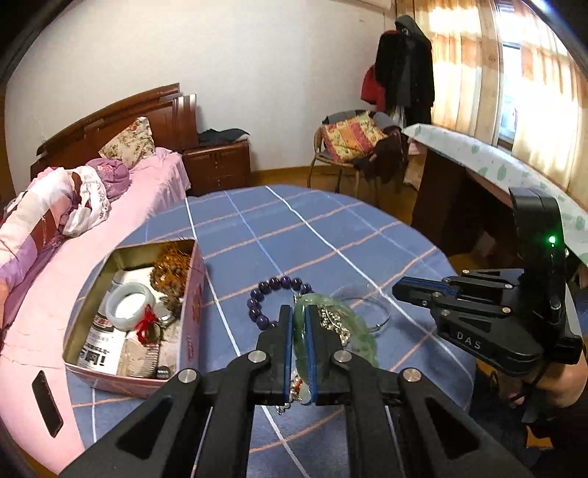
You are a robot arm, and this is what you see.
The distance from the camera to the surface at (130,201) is 33.7 in.
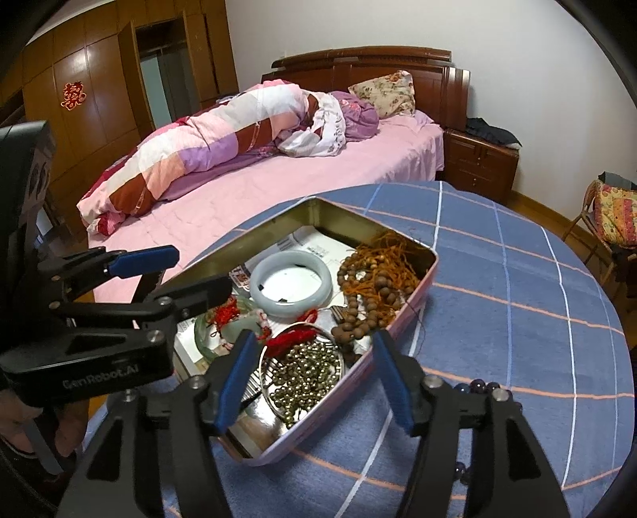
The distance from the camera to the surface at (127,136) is 67.5 in.
